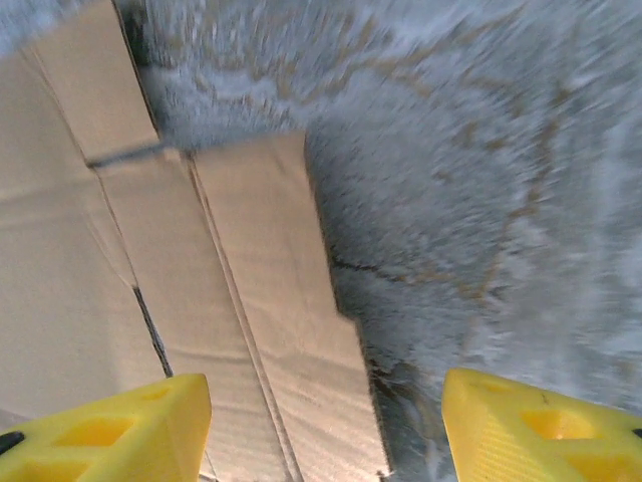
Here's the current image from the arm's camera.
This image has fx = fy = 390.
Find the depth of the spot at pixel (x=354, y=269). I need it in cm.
The spot at pixel (x=354, y=269) sits about 11.8 centimeters away.
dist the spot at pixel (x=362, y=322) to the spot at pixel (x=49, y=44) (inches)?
About 5.9 inches.
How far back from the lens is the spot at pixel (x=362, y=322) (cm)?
I'd estimate 12.4 centimeters.
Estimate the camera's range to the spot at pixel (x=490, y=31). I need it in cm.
Roughly 8.2 centimeters from the viewpoint.
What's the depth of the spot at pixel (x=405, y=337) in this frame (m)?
0.118 meters, roughly.
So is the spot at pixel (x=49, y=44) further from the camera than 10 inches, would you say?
No
